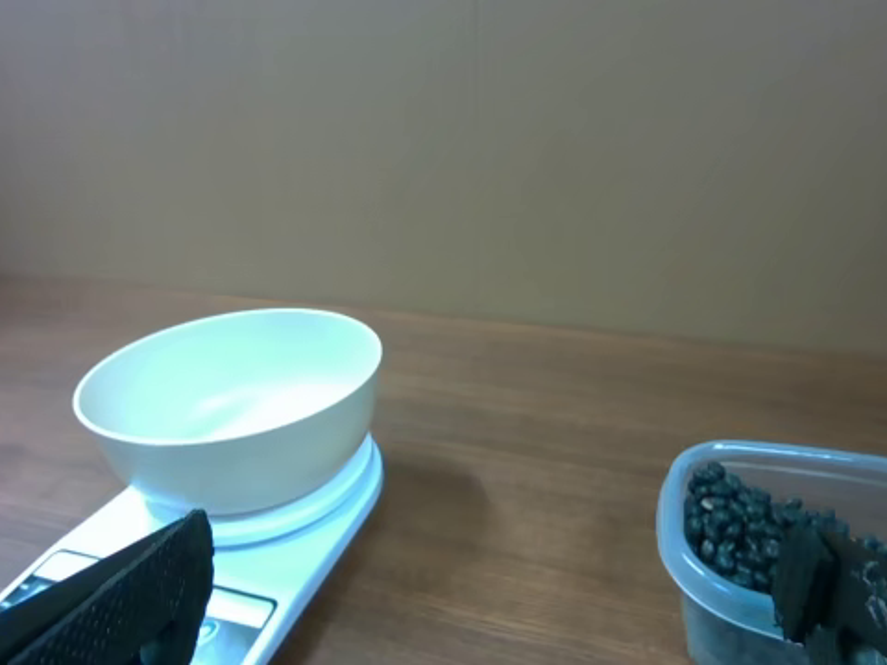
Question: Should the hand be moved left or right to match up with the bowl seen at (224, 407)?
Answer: left

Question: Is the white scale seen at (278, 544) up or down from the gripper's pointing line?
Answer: down

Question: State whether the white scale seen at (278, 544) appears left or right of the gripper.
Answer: left

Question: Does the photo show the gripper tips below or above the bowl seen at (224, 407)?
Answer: below

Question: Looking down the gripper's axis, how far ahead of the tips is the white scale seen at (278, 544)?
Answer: 173 millimeters

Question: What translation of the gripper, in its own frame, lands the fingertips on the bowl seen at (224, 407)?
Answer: left by 191 millimeters, down by 143 millimeters, forward by 272 millimeters

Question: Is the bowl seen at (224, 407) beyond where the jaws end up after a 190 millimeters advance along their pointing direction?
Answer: yes

